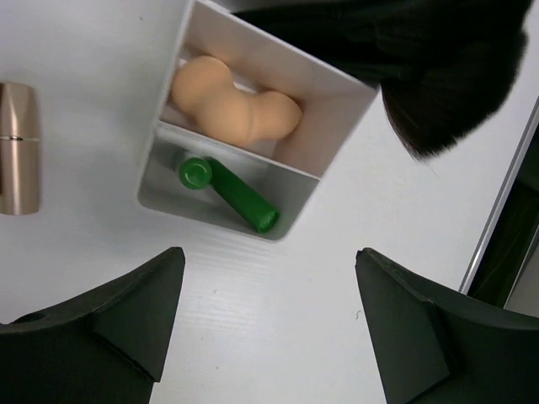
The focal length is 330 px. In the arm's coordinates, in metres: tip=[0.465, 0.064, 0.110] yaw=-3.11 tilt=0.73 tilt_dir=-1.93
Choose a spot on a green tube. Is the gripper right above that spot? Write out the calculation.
Green tube: pixel (227, 192)
Going straight down, the gripper lands at: (233, 218)
Gap right in the image ≈ -0.001 m
Gap up in the image ≈ 0.016 m
Image right, in the arm's axes = (cos(yaw), sin(yaw)) = (cos(-3.11), sin(-3.11)) = (-1.000, -0.032)
Image up, in the arm's axes = (-sin(yaw), cos(yaw)) = (0.032, -1.000)
Move = gap right × image right + gap up × image up = -0.001 × (-1.000, -0.032) + 0.016 × (0.032, -1.000) = (0.002, -0.016) m
Goal = tip + move = (0.465, 0.064) + (0.002, -0.016) = (0.467, 0.048) m
Length of the move = √(0.002² + (-0.016)²) = 0.016 m
Lined up (within 0.02 m)? 0.016 < 0.02, so yes
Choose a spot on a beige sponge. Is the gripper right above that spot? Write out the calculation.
Beige sponge: pixel (236, 105)
Going straight down, the gripper lands at: (233, 218)
Gap right in the image ≈ -0.001 m
Gap up in the image ≈ 0.069 m
Image right, in the arm's axes = (cos(yaw), sin(yaw)) = (cos(-3.11), sin(-3.11)) = (-1.000, -0.032)
Image up, in the arm's axes = (-sin(yaw), cos(yaw)) = (0.032, -1.000)
Move = gap right × image right + gap up × image up = -0.001 × (-1.000, -0.032) + 0.069 × (0.032, -1.000) = (0.003, -0.069) m
Goal = tip + move = (0.465, 0.064) + (0.003, -0.069) = (0.468, -0.005) m
Length of the move = √(0.003² + (-0.069)²) = 0.069 m
Lined up (within 0.02 m)? 0.069 ≥ 0.02, so no
